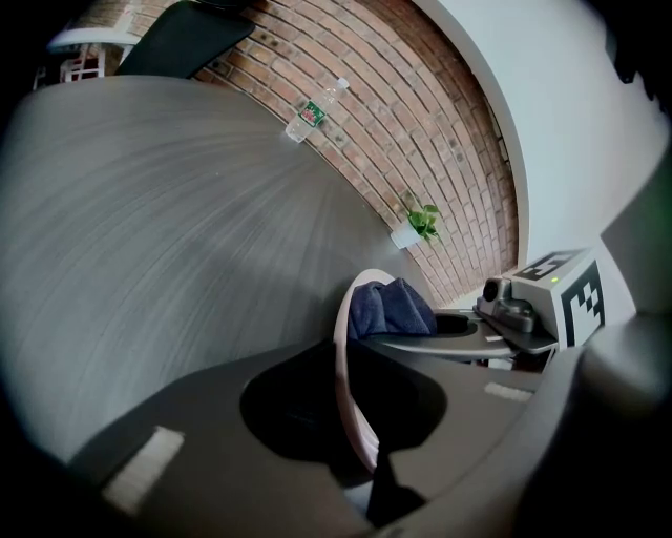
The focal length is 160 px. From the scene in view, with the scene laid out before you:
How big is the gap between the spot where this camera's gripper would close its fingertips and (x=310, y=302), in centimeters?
5.0

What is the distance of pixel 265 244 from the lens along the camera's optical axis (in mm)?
134

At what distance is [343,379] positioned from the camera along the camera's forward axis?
92 millimetres

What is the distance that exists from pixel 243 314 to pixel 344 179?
0.633 meters

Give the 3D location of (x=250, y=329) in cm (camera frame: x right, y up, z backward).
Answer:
(-5.7, -4.1, -8.9)

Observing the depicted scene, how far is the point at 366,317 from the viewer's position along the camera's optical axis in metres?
0.111

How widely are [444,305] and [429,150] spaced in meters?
1.224

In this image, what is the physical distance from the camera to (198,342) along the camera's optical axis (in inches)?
2.48

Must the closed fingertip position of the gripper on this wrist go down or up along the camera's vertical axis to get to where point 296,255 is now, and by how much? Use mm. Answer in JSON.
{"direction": "up", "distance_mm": 63}

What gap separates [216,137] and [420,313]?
0.314m

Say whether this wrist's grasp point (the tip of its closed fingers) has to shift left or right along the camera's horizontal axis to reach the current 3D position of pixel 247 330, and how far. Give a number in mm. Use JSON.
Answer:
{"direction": "left", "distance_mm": 66}

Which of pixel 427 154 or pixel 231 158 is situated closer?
pixel 231 158

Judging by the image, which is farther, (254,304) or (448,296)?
(448,296)

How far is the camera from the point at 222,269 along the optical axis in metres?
0.094

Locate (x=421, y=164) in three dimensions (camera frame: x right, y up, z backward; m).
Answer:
(0.335, 0.410, -0.538)

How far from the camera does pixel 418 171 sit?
21.98 inches

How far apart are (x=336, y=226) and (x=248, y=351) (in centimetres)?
23.2

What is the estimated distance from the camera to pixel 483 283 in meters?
1.028

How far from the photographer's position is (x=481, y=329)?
0.096 m

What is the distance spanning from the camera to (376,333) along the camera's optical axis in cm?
10.6

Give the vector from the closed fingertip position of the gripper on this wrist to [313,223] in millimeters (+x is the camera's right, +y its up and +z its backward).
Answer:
(-44, 112, -108)

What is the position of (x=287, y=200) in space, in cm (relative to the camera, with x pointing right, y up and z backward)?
(-7.0, 8.7, -19.9)

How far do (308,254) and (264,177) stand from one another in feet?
0.414

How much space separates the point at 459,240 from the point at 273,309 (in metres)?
1.005

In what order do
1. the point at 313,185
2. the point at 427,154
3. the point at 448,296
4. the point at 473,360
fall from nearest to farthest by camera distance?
the point at 473,360 < the point at 313,185 < the point at 427,154 < the point at 448,296

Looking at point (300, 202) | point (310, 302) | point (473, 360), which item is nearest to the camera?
point (473, 360)

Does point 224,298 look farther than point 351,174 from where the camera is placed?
No
